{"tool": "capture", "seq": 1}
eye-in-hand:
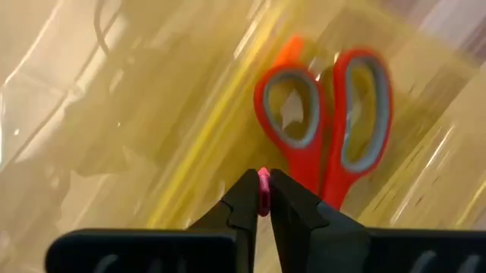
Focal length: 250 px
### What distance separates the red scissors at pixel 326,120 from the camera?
0.142 metres.

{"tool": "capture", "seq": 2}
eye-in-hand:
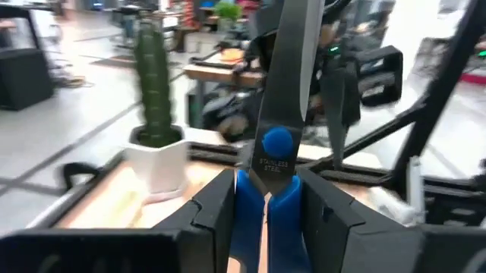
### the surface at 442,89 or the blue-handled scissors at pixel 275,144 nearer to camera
The blue-handled scissors at pixel 275,144.

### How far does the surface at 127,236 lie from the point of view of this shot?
0.034 metres.

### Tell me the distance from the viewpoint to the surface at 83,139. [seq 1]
0.156 metres.

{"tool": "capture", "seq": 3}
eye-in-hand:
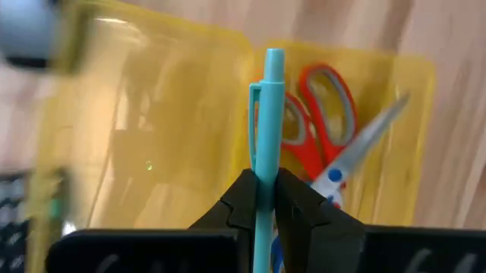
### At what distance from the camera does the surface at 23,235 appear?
0.222 metres.

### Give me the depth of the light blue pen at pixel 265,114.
0.093 metres.

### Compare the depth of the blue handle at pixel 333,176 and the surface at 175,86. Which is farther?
The surface at 175,86.

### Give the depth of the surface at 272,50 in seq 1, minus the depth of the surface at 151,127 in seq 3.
-0.079 metres.

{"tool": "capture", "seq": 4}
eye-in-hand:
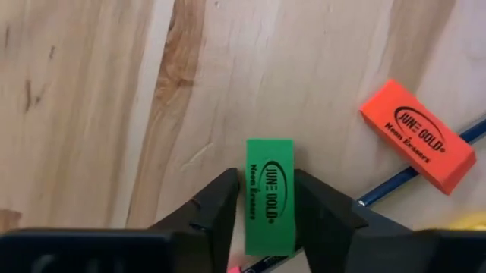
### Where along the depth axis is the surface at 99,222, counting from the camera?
0.113 metres.

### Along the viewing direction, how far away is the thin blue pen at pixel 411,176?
0.111 metres.

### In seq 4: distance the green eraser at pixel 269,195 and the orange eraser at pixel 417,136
0.069 metres.

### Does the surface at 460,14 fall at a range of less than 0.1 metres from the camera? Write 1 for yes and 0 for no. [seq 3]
0

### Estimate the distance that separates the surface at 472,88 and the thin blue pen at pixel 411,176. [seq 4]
0.056 metres.

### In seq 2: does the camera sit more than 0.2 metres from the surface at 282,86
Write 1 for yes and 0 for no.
0

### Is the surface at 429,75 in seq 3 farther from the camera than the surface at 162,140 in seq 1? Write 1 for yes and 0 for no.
1

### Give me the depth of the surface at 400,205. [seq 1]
0.154 metres.

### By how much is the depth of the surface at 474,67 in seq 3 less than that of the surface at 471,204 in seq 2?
0.429 metres.

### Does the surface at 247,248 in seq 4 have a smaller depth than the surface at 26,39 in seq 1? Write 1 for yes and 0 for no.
1

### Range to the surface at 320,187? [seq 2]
0.084 metres.

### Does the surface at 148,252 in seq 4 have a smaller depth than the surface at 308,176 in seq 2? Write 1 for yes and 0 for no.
1

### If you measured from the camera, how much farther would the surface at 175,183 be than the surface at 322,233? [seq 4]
0.040 metres.

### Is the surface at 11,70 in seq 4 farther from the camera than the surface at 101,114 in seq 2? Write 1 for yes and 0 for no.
0

